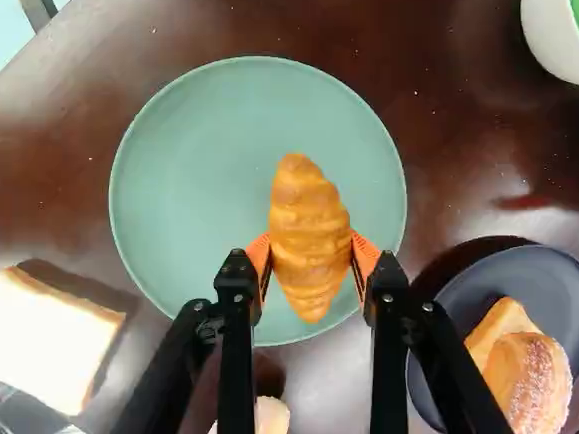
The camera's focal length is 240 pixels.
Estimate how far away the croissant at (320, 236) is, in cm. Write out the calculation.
Real size ≈ 5.5 cm
Edges: (270, 240), (350, 234)
Size in the image = √((350 − 270)² + (240 − 234)²) = 80 px
Depth = focal length × real size / size in the image = 240 × 5.5 / 80 = 16.5 cm
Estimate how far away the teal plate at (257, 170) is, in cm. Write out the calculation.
Real size ≈ 24.1 cm
Edges: (110, 215), (386, 132)
Size in the image = √((386 − 110)² + (215 − 132)²) = 288 px
Depth = focal length × real size / size in the image = 240 × 24.1 / 288 = 20.1 cm
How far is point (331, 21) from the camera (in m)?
0.205
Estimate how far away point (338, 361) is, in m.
0.257
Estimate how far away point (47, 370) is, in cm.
20.7
